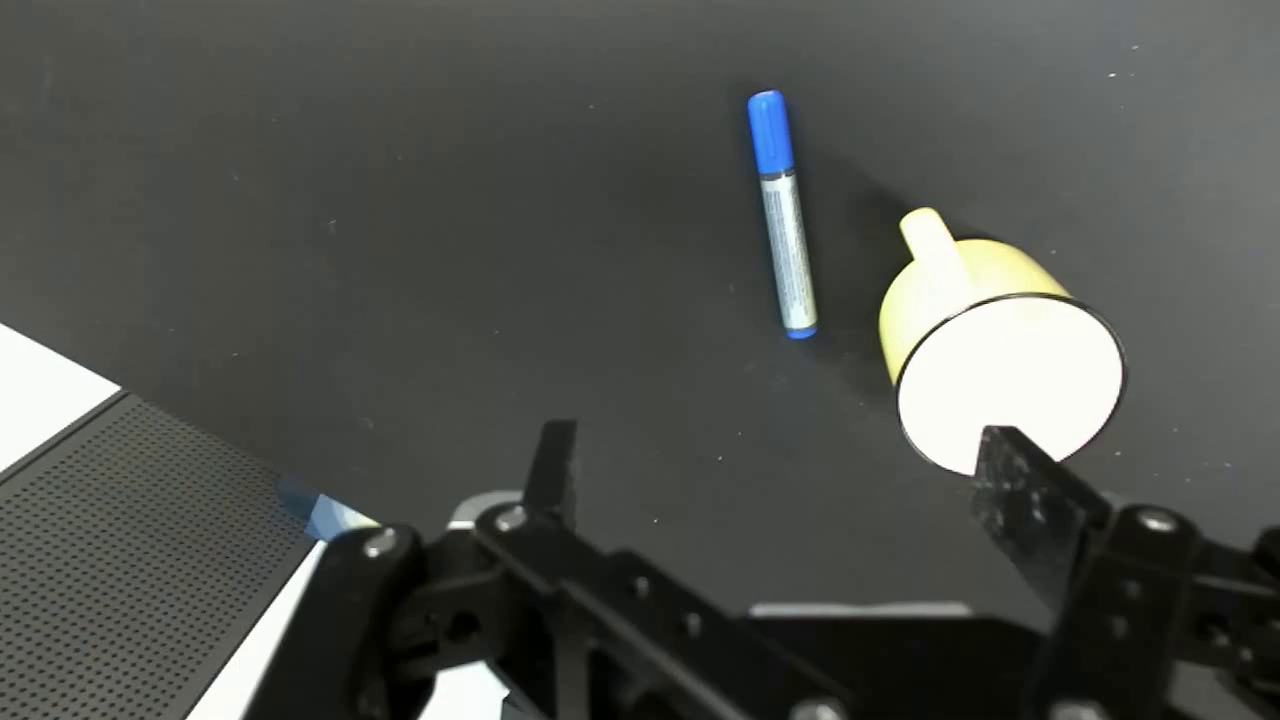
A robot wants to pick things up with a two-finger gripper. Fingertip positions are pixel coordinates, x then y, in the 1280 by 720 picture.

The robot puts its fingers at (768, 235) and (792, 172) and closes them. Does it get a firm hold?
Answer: No

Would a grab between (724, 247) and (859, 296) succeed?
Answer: No

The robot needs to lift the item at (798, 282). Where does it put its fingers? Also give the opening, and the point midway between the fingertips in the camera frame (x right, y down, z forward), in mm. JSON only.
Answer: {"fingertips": [[749, 224], [819, 208]], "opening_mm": 36, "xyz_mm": [73, -77, 383]}

